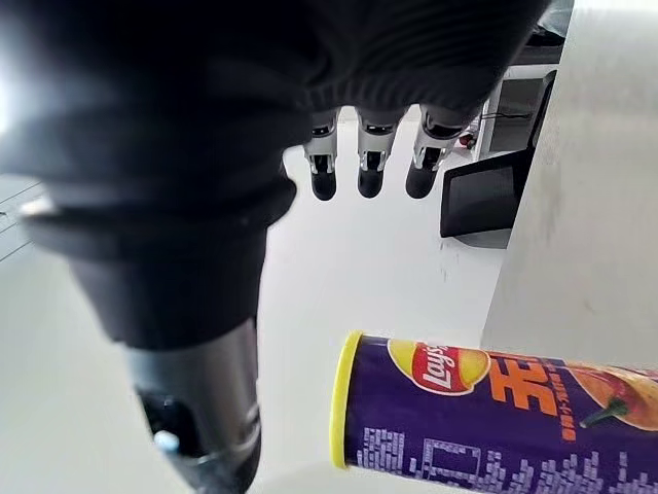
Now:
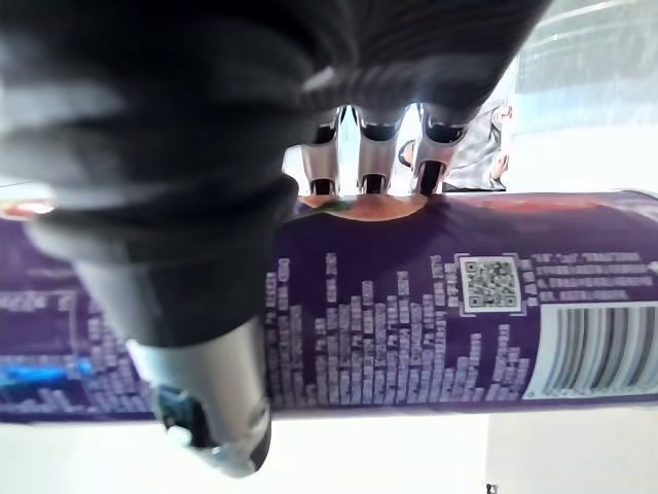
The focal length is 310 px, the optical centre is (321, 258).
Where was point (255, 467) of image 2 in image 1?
on the gripper
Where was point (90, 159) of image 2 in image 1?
on the gripper
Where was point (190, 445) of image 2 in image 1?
on the gripper
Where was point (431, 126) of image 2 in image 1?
on the gripper
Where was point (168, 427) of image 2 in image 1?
on the gripper
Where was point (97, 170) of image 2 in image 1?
on the gripper
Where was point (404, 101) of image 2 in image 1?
on the gripper
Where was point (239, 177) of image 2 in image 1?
on the gripper
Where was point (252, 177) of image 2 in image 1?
on the gripper
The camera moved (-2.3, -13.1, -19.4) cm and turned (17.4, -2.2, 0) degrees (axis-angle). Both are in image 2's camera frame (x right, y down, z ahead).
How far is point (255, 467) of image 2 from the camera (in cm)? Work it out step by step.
Same point in image 1: it moves with the camera, so can't triangulate
Depth by eye ~ 8.3 cm
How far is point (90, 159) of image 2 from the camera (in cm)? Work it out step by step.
Same point in image 1: it moves with the camera, so can't triangulate
Depth by eye ~ 4.2 cm
